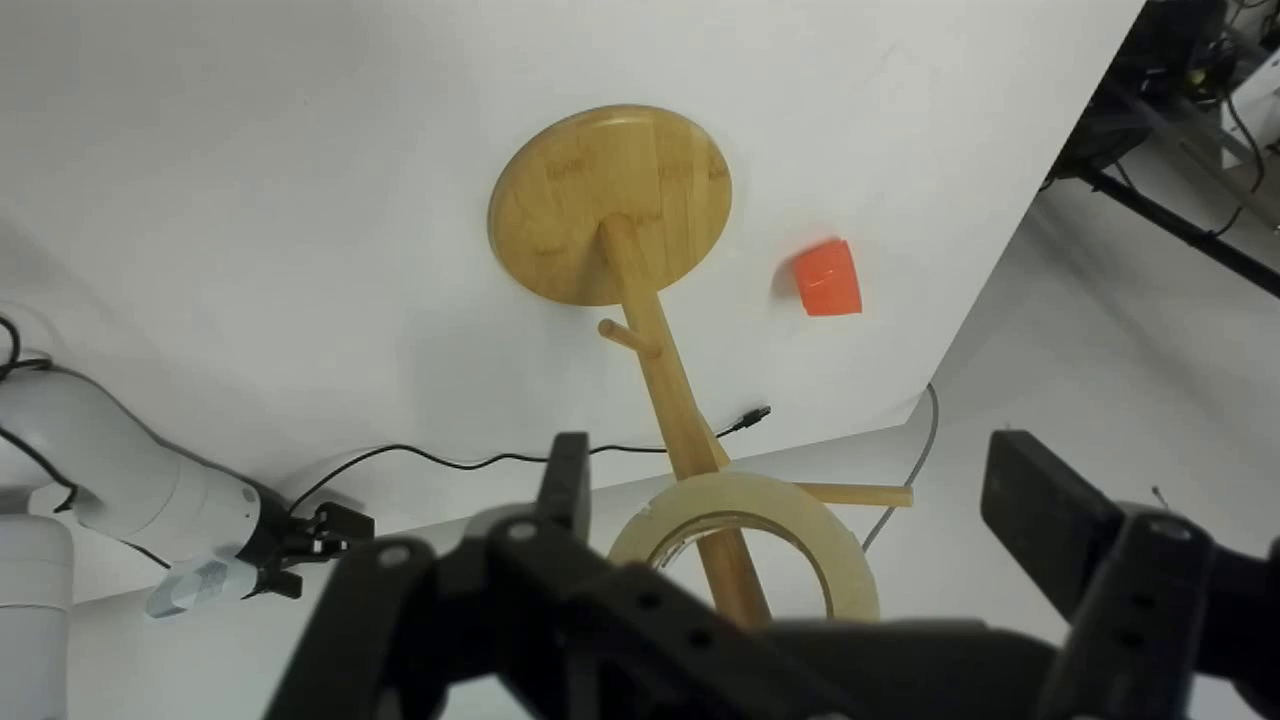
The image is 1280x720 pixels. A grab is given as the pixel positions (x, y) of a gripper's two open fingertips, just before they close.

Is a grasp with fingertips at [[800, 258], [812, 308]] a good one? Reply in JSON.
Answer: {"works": true}

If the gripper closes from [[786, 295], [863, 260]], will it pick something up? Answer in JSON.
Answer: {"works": true}

